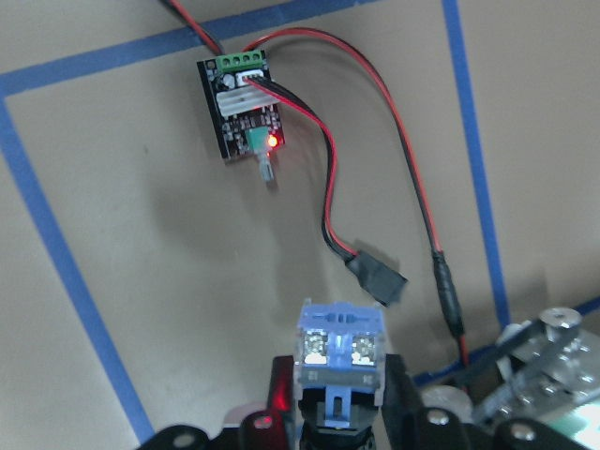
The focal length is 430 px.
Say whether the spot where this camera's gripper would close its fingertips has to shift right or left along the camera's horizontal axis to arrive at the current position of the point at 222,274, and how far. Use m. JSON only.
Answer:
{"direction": "left", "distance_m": 0.057}

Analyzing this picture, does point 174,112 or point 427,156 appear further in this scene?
point 427,156

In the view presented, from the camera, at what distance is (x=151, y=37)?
21.1 centimetres

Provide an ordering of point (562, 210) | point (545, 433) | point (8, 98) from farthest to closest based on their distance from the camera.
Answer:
point (562, 210) > point (8, 98) > point (545, 433)

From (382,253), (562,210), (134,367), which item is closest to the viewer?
(134,367)

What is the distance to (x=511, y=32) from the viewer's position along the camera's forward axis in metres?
0.260

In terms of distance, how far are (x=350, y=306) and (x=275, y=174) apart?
0.106 m

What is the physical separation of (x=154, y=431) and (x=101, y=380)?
0.044 metres

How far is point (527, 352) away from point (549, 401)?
0.034 metres

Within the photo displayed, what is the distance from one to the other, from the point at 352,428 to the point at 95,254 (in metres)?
0.158

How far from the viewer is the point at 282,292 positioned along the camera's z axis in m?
0.254

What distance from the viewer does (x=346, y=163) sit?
0.815 ft

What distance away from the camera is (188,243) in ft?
0.770

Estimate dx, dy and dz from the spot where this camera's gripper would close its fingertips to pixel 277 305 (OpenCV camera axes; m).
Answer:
(-0.027, -0.011, 0.094)

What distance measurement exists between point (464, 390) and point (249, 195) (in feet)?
0.551

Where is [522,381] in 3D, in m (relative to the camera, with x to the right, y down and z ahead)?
(0.120, 0.084, 0.236)

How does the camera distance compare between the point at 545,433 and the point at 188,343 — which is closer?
the point at 545,433

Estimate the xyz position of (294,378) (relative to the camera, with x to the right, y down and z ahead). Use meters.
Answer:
(-0.002, 0.049, 0.139)

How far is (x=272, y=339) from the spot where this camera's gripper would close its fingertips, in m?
0.103

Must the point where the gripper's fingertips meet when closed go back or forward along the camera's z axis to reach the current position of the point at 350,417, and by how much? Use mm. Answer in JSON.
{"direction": "back", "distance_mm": 24}

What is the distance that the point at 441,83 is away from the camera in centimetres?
25.4

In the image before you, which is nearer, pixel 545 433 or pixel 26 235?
pixel 545 433

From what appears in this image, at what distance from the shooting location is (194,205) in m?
0.232

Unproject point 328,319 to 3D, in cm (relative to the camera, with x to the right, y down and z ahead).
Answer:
(0.9, 3.2, 15.0)

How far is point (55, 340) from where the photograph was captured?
22.7 cm

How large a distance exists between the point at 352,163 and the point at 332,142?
0.021 metres

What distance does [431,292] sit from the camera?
0.279 metres
